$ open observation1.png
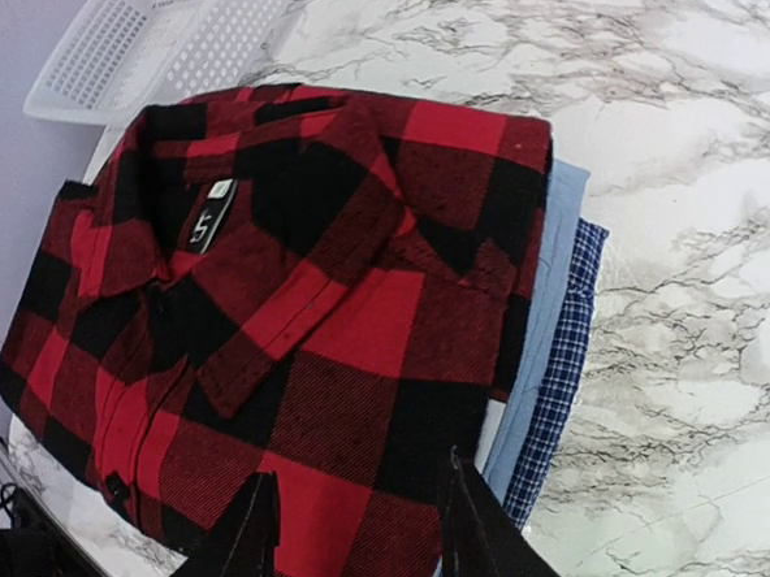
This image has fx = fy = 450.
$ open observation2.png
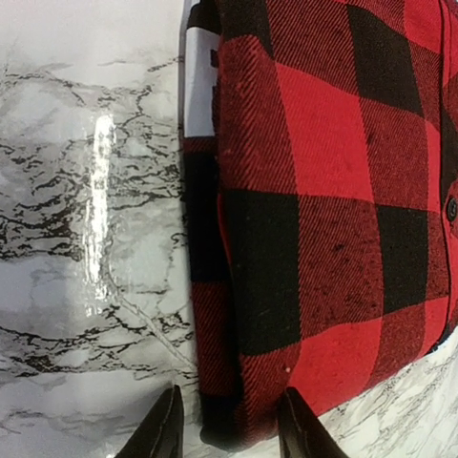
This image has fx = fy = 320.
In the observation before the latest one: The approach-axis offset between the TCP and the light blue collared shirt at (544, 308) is 0.09 meters.
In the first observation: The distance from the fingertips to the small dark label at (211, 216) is 0.14 meters.
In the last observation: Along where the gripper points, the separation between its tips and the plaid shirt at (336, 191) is 0.03 meters.
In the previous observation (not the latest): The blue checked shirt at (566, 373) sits 0.18 meters from the camera.
